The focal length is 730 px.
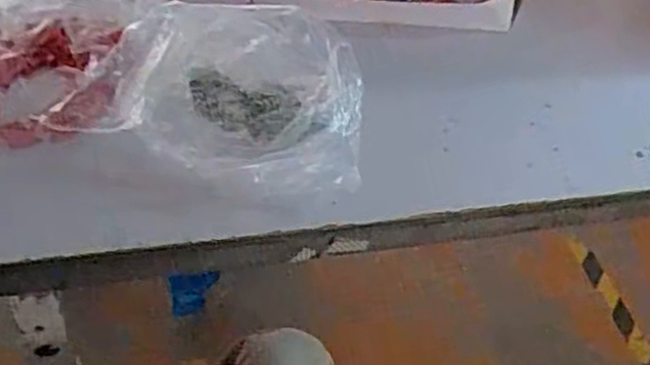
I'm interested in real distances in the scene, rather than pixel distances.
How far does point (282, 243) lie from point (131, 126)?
19.1 cm

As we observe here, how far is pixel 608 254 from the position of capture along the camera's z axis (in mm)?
1784

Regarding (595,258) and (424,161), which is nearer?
(424,161)

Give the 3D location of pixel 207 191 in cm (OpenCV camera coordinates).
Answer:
(-11.3, 0.8, 70.0)

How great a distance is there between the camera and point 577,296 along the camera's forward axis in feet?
5.969

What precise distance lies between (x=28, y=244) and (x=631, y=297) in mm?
1547

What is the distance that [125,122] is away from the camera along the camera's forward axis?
72.1 cm

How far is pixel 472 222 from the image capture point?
0.745 metres

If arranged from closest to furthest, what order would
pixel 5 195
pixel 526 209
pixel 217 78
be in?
pixel 5 195
pixel 526 209
pixel 217 78

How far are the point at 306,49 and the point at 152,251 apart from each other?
0.985 ft

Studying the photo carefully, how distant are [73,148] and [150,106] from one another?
8.9 centimetres

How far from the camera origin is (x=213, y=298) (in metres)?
0.710

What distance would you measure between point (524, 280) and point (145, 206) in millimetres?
1354

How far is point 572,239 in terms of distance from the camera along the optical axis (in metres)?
1.778

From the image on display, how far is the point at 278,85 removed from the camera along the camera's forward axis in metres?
0.816

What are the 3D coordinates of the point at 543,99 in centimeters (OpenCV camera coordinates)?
(25.7, -9.7, 86.7)

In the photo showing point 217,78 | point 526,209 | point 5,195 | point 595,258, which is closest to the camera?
point 5,195

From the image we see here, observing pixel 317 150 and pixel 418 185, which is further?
pixel 418 185

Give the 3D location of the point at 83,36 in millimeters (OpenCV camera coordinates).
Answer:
(-270, -163, 814)

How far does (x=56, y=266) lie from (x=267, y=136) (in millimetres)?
248

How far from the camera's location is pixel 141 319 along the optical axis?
70.8cm

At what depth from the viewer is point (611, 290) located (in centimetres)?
179.6

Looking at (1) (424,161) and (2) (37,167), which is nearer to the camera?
(2) (37,167)
